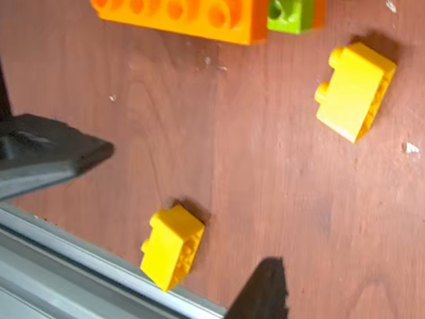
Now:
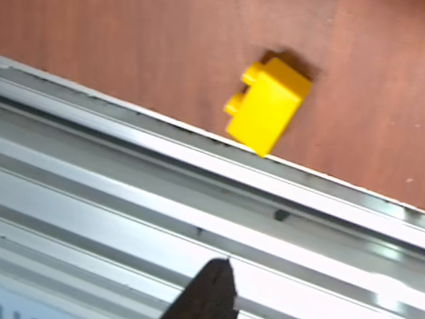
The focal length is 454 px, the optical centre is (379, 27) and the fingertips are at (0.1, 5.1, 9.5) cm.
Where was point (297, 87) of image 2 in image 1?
[181, 230]
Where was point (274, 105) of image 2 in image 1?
[167, 245]
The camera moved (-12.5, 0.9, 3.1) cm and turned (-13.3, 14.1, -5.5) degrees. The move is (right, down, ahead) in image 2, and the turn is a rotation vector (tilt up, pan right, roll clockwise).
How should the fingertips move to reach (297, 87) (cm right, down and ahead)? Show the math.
Same point in image 1: (181, 230)
Lens distortion: small
With the camera's turn undone = (181, 230) rotated by (13.3, -14.1, 5.5) degrees = (34, 108)
Disparity in x = 34 - 297 = -263 px
Pixels from centre = 34 - 379 = -345 px
Depth = (focal length · move right - pixels from centre · move ahead) / disparity = (454 · (-12.5) - (-345) · 3.1) / (-263) = (-5675 - (-1069.5)) / (-263) = -4605.5 / (-263) = 17.5 cm
Right of the camera = (x - centre x) · depth / focal length = (297 - 379) · 17.5 / 454 = -3.2 cm
Down from the camera = (y - centre y) · depth / focal length = (87 - 27) · 17.5 / 454 = 2.3 cm
Offset = (right, down, depth) - fingertips = (-3.2, 2.3, 17.5) - (0.1, 5.1, 9.5) = (-3.3, -2.8, 8.0) cm
If I closed now, would that point be between the fingertips? no
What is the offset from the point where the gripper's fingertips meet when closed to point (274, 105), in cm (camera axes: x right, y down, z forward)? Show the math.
Same point in image 1: (167, 245)
Lens distortion: small
With the camera's turn undone = (167, 245) rotated by (13.3, -14.1, 5.5) degrees = (18, 122)
Disparity in x = 18 - 274 = -256 px
Pixels from centre = 18 - 379 = -361 px
Depth = (focal length · move right - pixels from centre · move ahead) / disparity = (454 · (-12.5) - (-361) · 3.1) / (-256) = (-5675 - (-1119.1)) / (-256) = -4555.9 / (-256) = 17.8 cm
Right of the camera ≈ -4.1 cm
Down from the camera ≈ 2.8 cm
Offset = (right, down, depth) - fingertips = (-4.1, 2.8, 17.8) - (0.1, 5.1, 9.5) = (-4.2, -2.3, 8.3) cm
If I closed now, would that point be between the fingertips? no
